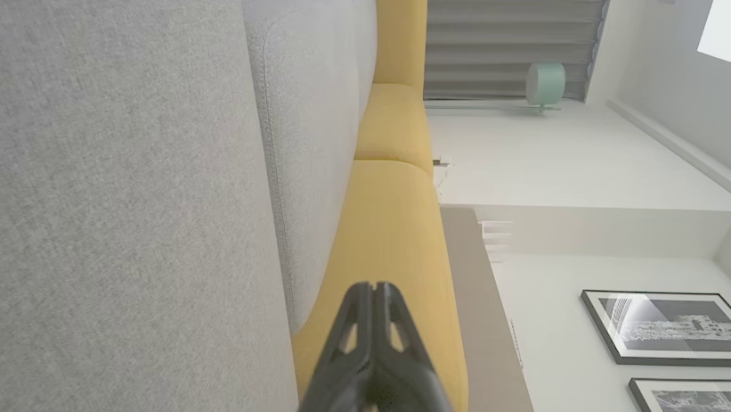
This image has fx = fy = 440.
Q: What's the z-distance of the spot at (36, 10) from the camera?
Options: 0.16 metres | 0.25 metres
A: 0.16 metres
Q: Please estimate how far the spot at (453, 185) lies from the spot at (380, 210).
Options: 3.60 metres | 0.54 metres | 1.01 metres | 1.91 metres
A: 1.01 metres
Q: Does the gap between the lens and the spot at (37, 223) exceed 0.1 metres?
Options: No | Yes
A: Yes
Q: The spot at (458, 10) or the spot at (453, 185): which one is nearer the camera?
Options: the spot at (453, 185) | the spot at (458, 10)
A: the spot at (453, 185)
